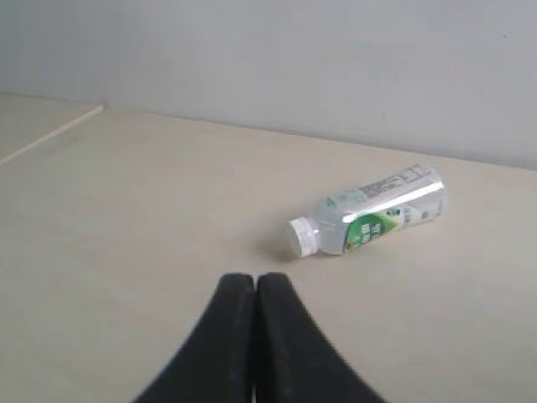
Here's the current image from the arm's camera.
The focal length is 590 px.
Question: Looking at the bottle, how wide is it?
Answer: 5.4 centimetres

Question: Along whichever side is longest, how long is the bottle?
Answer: 17.8 centimetres

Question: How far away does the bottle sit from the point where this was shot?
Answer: 61.4 centimetres

